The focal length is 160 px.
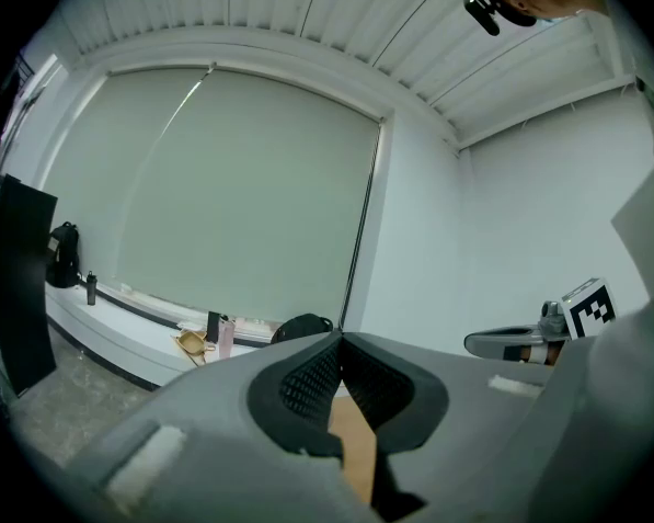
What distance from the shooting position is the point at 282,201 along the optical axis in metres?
1.048

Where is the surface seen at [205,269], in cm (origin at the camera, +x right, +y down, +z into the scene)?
(-75.7, 5.3, 91.3)

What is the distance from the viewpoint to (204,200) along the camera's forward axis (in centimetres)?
89.2

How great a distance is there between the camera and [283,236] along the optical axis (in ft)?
3.480

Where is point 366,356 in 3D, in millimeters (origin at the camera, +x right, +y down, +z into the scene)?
(20, 49, 77)

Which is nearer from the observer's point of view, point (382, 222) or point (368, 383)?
point (368, 383)

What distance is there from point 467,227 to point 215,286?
7.269ft

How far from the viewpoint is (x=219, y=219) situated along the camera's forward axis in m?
0.931

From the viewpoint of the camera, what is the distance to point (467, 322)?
1.169 m

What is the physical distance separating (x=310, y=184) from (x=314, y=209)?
0.188m

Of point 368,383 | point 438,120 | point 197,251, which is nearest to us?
point 368,383

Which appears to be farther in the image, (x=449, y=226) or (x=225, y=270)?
(x=449, y=226)

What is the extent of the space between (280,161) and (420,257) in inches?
48.90

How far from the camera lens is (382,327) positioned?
1.057m

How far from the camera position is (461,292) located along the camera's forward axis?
132.1cm

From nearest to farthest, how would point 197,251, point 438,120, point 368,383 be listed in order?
1. point 368,383
2. point 197,251
3. point 438,120

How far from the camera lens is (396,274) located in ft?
3.564

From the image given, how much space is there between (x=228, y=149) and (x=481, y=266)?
2251mm

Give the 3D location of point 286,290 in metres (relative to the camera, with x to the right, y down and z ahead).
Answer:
(-0.268, 0.189, 1.076)

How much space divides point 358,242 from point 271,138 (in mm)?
1017

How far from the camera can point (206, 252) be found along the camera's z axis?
912 mm

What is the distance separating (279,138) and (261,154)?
0.190 meters
